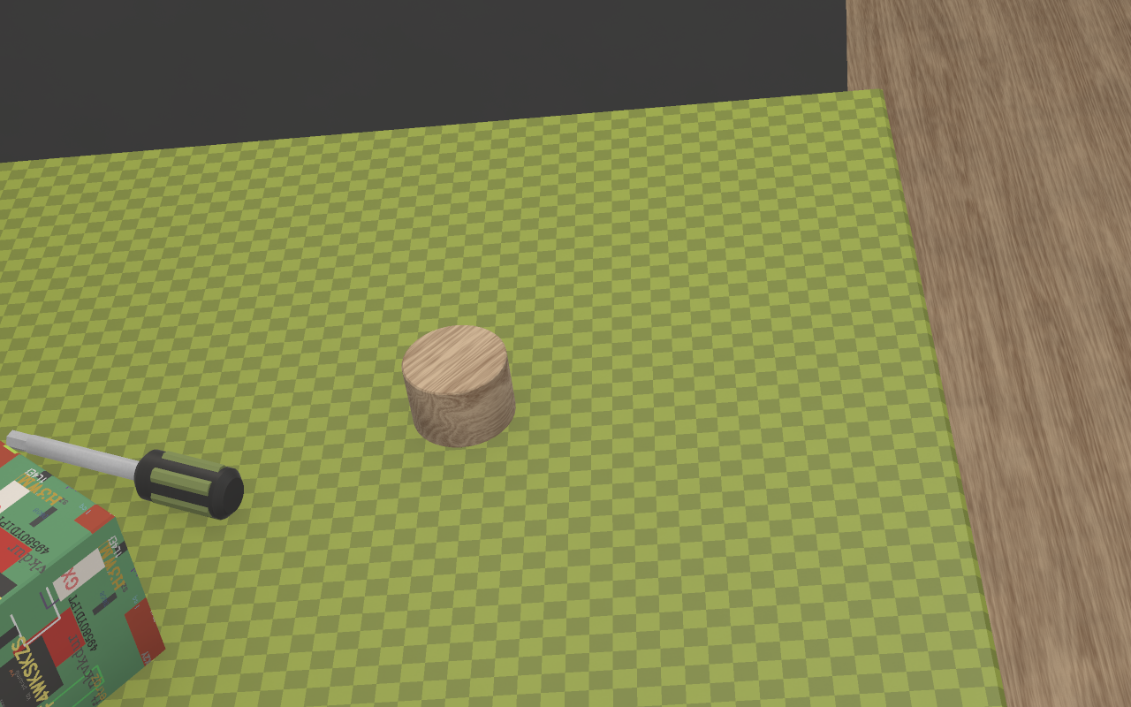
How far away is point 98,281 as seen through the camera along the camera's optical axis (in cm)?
84.4

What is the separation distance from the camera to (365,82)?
125.7cm

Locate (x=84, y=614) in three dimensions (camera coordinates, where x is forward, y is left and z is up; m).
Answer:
(0.633, 0.161, -0.088)

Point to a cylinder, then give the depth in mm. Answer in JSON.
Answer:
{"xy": [459, 385], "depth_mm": 719}

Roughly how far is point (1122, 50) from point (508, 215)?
1726 mm

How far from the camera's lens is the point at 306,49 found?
48.87 inches

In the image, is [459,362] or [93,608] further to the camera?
[459,362]

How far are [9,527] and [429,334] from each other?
0.614 ft

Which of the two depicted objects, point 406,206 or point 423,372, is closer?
point 423,372

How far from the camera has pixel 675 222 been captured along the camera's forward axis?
0.829 metres

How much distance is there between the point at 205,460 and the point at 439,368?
0.313ft

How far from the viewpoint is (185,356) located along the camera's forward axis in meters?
0.797

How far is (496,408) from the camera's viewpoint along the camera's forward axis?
0.729m

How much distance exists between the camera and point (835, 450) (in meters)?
0.711

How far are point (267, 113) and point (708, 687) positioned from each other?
0.742 m

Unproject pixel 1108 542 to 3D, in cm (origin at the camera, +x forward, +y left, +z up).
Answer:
(176.3, -50.7, -17.6)

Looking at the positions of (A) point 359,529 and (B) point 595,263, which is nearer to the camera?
(A) point 359,529

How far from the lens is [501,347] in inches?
28.85
